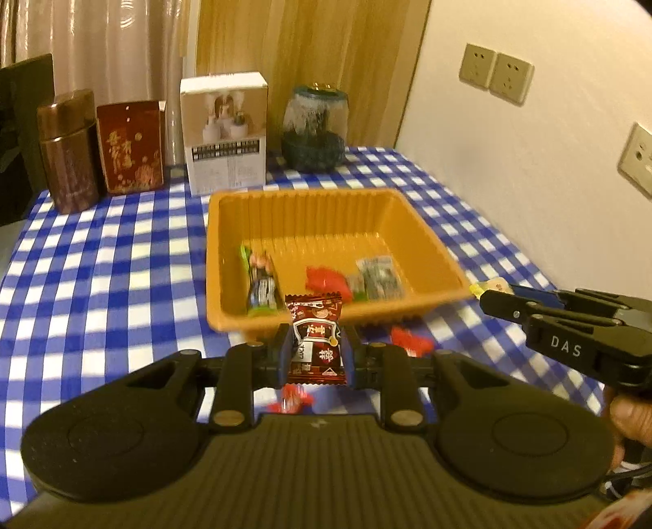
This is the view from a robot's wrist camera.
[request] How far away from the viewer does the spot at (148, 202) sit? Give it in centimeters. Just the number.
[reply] 45.3
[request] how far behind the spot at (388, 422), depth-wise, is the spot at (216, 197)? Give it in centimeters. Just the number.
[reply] 31.5
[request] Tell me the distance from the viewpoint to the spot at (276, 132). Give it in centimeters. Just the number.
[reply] 60.7
